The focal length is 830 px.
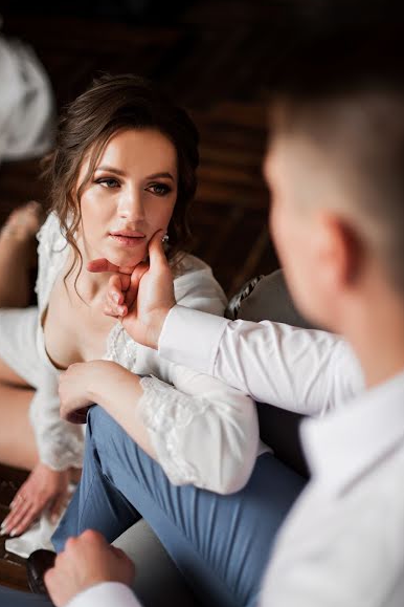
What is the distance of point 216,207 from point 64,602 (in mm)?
1541

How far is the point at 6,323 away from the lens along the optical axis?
1.70 m

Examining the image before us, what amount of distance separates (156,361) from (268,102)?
594mm

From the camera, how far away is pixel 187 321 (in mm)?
1138

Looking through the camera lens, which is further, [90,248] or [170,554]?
[90,248]

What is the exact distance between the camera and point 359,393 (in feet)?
3.38

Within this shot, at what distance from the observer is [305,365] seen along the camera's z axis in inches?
42.4

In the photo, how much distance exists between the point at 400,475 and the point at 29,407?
1.08m

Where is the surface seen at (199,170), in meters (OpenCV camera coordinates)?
(-0.01, -0.40, 2.48)

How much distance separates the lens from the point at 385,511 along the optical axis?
70 cm

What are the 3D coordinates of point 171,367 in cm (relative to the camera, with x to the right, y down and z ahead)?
(-5, 10, 124)

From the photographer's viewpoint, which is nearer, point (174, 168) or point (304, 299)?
point (304, 299)

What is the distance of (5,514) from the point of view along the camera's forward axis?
5.22ft

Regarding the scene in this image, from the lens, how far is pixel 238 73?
9.68 feet

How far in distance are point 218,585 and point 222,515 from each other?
0.09 meters

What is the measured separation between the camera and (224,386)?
113cm

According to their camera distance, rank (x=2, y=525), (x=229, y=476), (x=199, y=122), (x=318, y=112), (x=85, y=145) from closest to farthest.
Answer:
1. (x=318, y=112)
2. (x=229, y=476)
3. (x=85, y=145)
4. (x=2, y=525)
5. (x=199, y=122)

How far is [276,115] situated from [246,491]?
1.68ft

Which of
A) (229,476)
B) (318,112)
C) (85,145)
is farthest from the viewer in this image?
(85,145)

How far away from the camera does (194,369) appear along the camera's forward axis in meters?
1.16

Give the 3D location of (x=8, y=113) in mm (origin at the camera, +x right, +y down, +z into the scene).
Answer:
(-589, -578, 2536)

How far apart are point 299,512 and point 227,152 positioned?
1907mm

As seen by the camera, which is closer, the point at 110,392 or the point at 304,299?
the point at 304,299
